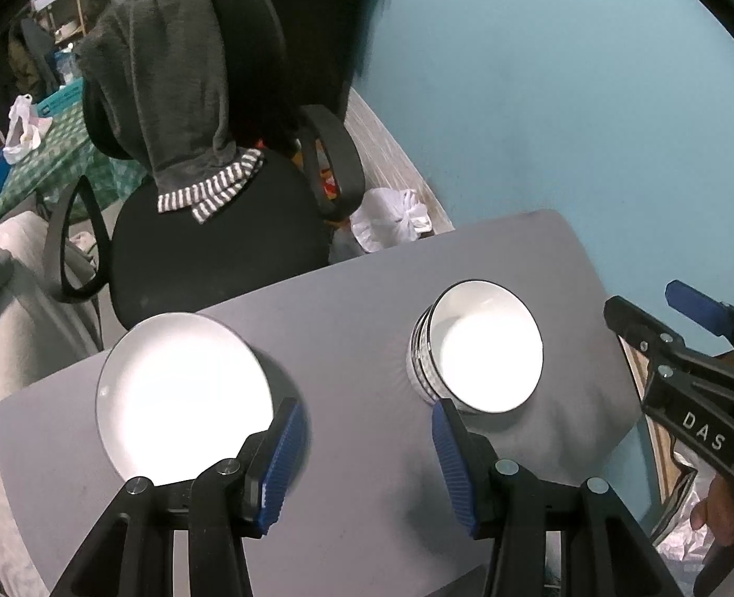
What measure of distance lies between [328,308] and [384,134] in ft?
2.378

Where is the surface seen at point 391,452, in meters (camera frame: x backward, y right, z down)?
(-0.276, 0.023, 0.144)

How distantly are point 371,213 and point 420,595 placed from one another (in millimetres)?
756

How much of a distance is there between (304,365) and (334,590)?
23.1 cm

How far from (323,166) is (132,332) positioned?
713 mm

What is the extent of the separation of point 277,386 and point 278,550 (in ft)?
0.527

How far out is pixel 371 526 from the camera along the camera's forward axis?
0.803ft

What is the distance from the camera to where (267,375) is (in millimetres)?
282

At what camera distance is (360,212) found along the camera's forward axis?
78.3cm

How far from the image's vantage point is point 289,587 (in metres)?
0.205

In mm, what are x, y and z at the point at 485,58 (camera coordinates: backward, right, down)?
(-429, 210, -435)

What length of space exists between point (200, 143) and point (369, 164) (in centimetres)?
57.2

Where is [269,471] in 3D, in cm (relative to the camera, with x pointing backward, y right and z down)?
(-7.3, -2.6, 4.5)

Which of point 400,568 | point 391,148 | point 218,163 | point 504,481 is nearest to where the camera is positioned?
point 504,481

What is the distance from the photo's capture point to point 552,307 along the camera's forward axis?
1.224ft

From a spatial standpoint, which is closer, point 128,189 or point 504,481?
point 504,481

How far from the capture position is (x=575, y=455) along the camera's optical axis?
303mm

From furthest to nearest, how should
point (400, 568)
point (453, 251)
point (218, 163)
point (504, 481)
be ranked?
point (218, 163) > point (453, 251) > point (400, 568) > point (504, 481)

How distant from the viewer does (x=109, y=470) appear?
0.211 m

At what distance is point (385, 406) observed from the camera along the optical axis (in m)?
0.292

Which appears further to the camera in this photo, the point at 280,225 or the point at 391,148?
the point at 391,148

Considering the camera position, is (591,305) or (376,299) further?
(591,305)

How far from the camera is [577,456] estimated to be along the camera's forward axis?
0.302m
